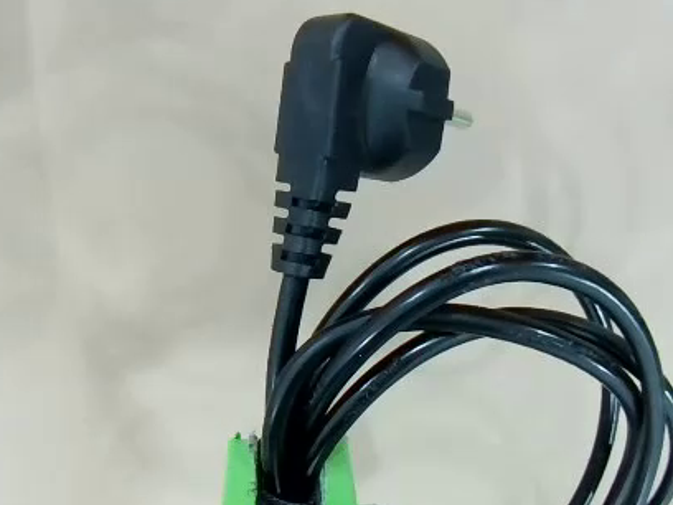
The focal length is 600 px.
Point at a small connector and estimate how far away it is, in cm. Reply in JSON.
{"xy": [365, 106], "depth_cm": 12.1}
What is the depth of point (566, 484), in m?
0.282
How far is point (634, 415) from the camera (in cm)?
13.2
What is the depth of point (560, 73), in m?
0.226
